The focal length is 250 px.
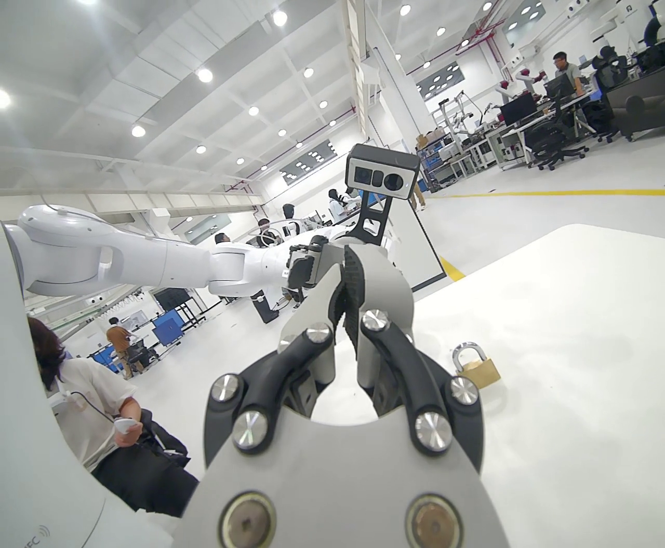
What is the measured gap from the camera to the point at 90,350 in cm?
424.5

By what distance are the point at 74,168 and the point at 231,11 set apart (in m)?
3.024

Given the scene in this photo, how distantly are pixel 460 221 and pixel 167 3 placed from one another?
12.049ft

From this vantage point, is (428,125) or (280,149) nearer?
(428,125)

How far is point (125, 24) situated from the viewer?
1865mm

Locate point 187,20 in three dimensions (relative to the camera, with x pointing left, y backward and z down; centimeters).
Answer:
(132.9, -210.3, -226.8)

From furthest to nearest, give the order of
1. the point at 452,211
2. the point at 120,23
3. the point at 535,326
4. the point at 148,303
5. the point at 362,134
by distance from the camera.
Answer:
the point at 362,134 → the point at 148,303 → the point at 452,211 → the point at 120,23 → the point at 535,326

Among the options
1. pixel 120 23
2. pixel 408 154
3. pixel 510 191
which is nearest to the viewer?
pixel 408 154

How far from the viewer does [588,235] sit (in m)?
0.421

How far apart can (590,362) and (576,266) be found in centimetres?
20.8

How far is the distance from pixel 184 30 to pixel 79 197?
10.313 feet

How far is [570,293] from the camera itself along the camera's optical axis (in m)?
0.338

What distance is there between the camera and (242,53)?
9.180 ft

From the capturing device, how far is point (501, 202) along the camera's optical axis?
2883 mm

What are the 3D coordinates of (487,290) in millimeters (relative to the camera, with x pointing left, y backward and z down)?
(-298, -464, 50)

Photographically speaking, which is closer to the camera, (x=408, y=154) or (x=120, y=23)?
(x=408, y=154)

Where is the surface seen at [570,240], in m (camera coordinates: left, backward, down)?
(-0.448, -0.441, -0.044)

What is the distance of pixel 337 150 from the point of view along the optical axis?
5.805m

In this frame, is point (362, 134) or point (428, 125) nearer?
point (428, 125)

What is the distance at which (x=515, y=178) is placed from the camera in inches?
134.70

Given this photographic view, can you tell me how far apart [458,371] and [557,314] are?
16.6 cm

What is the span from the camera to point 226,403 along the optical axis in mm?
69

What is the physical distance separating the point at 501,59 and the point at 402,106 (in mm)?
2904
